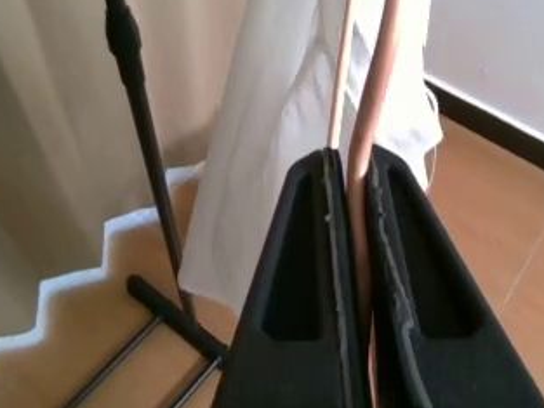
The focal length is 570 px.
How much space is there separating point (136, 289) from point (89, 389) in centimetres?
22.6

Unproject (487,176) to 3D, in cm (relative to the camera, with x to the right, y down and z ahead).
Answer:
(57.4, -7.4, 146.1)

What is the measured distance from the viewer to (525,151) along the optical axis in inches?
58.01

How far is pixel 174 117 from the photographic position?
129.1 cm

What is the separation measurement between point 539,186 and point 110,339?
111.9 centimetres

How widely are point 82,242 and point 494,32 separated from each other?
3.537 feet

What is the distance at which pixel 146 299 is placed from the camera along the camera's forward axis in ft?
4.08

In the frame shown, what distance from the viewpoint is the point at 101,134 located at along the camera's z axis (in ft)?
3.59

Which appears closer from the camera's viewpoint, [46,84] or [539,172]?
[46,84]

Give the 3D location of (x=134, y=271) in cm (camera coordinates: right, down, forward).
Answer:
(-31.1, 15.4, 130.6)

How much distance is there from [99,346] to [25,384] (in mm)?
155

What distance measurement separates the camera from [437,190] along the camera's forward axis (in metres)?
1.44

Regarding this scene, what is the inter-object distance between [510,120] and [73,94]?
1.09m

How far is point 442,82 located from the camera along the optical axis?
5.100 feet

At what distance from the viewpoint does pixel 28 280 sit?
1191 mm

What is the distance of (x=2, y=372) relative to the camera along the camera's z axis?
3.822ft

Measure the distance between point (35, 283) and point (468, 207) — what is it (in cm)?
102.9

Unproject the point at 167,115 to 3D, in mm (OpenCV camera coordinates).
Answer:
(-229, -198, 1260)

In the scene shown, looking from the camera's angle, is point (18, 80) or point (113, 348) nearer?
point (18, 80)

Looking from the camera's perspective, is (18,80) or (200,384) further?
(200,384)

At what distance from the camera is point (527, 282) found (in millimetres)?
1274
